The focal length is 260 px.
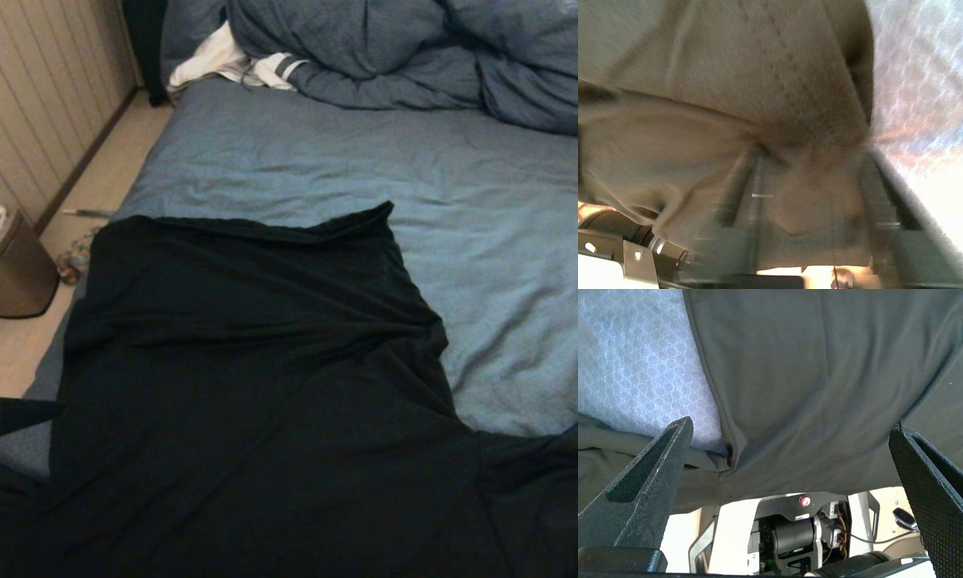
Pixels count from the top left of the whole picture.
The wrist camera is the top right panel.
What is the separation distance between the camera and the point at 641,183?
0.490 ft

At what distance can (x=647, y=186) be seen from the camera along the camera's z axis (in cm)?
15.0

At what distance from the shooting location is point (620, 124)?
13.7 cm

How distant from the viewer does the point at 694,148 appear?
5.25 inches

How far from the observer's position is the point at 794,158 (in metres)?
0.118

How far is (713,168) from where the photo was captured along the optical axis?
0.136 meters

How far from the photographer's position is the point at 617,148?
145 mm

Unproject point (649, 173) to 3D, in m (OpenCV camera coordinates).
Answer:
(-0.066, 0.016, 0.147)

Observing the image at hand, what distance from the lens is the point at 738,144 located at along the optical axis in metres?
0.123

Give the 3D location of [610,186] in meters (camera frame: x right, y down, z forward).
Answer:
(-0.093, 0.024, 0.156)
